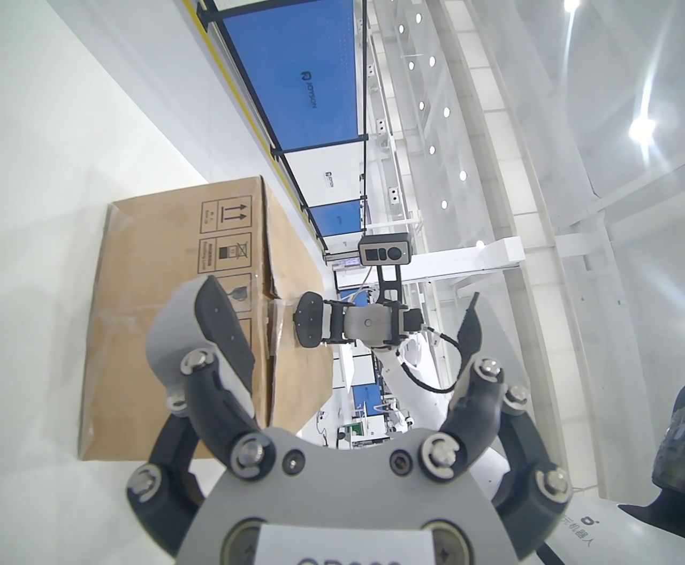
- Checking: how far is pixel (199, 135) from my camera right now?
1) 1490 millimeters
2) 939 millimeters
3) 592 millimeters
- 1)
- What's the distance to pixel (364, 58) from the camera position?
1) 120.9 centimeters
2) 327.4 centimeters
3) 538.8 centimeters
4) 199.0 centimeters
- 4)
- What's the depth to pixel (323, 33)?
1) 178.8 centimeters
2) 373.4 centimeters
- 1)
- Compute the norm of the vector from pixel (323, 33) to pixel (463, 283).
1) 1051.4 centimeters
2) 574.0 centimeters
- 2)
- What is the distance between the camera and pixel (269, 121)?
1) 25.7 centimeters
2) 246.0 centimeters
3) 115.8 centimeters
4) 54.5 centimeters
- 2)
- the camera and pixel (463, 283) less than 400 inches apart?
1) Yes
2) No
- 1)
